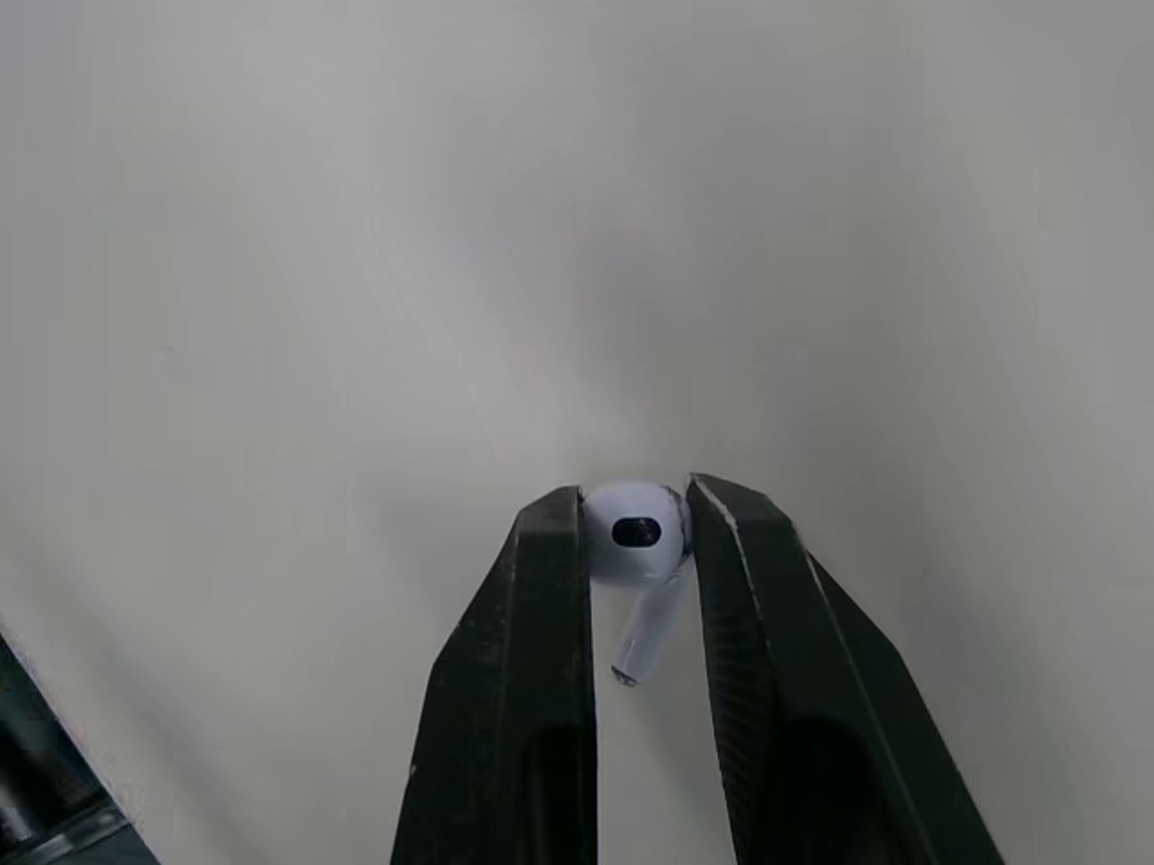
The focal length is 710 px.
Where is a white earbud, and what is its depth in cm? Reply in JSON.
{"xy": [639, 532], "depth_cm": 9.7}
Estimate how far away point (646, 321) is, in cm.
10.8
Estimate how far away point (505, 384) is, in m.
0.111
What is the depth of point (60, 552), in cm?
12.1
